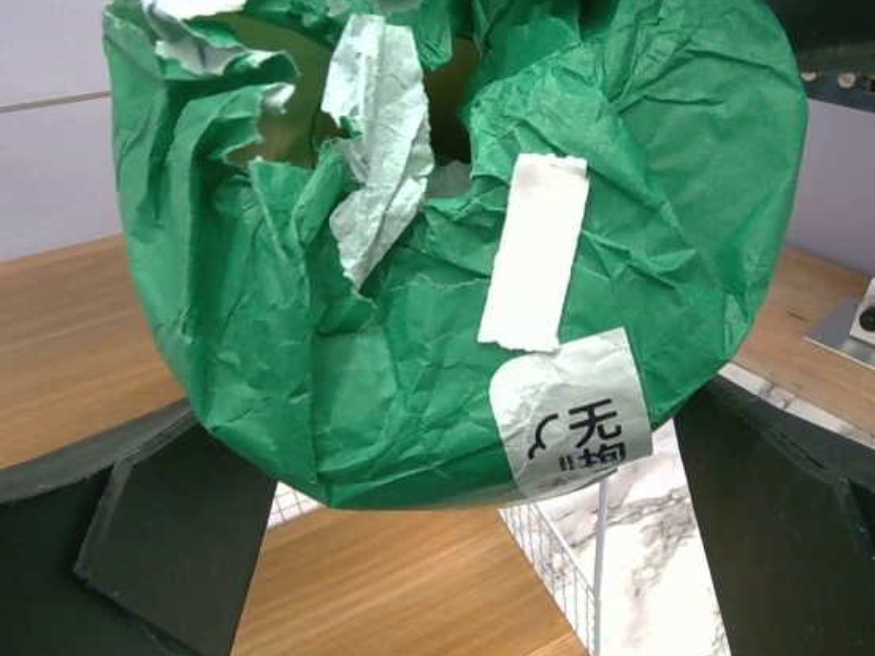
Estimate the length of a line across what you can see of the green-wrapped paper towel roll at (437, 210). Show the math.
Real span ≈ 9.1 cm
Endpoints: (121, 210), (788, 210)
Apparent span = 788 − 121 = 667 px
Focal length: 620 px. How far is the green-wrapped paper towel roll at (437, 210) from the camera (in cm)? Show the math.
Distance from the camera = focal length × real span ÷ apparent span = 620 × 9.1 ÷ 667 = 8.5 cm
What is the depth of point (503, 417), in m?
0.083
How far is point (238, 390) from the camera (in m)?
0.082
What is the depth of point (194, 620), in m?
0.099
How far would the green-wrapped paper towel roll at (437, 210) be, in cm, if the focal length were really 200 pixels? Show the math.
Distance from the camera = focal length × real span ÷ apparent span = 200 × 9.1 ÷ 667 = 2.7 cm
